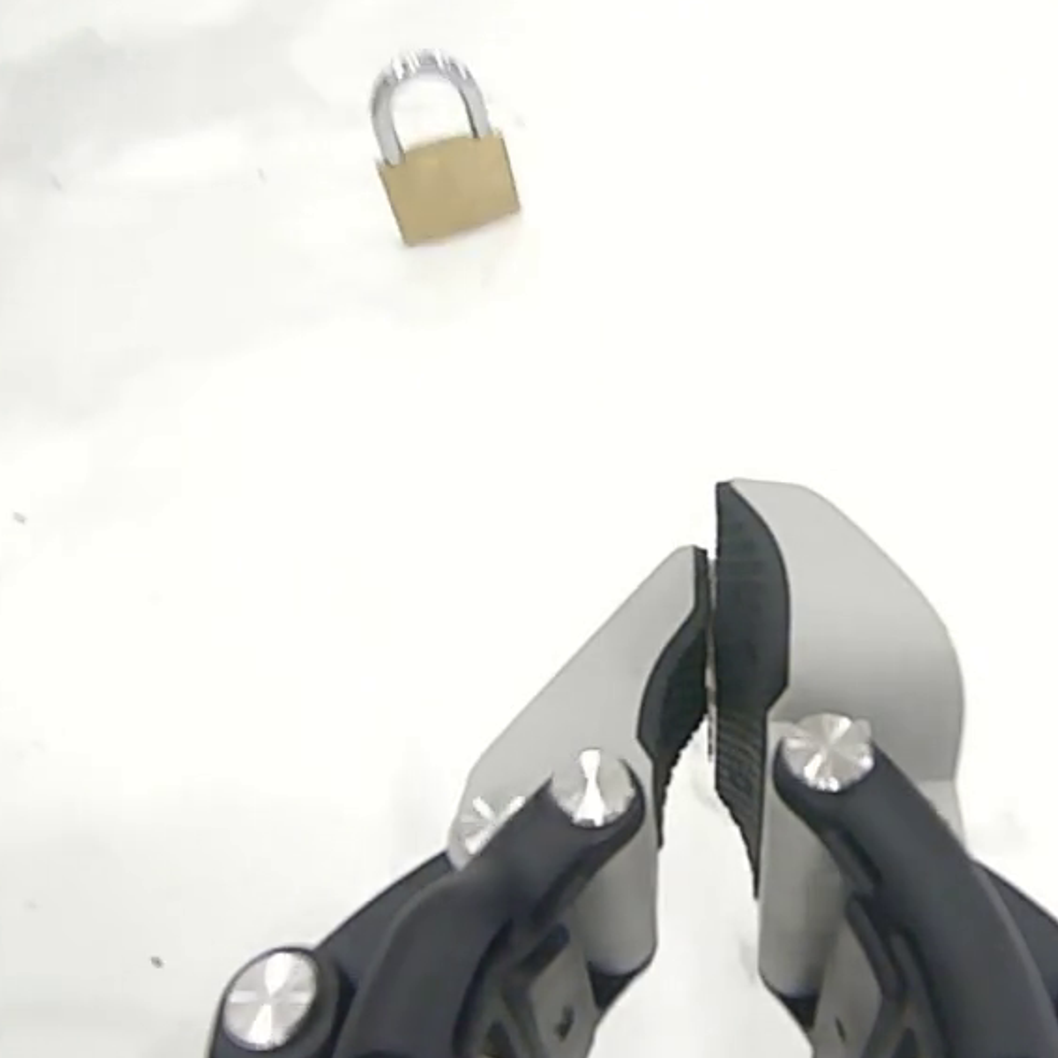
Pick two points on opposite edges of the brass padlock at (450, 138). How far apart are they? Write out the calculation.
True size ≈ 4.4 cm
Edges: (380, 160), (489, 127)
Size in the image = √((489 - 380)² + (160 - 127)²) = 114 px
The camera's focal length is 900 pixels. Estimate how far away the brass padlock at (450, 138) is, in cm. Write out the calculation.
Distance from the camera = focal length · true size / size in the image = 900 · 4.4 / 114 = 34.7 cm
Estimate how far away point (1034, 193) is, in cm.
32.5
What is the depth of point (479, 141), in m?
0.329
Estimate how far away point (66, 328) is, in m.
0.336
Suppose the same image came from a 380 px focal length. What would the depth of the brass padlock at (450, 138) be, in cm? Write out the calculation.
Distance from the camera = focal length · true size / size in the image = 380 · 4.4 / 114 = 14.7 cm
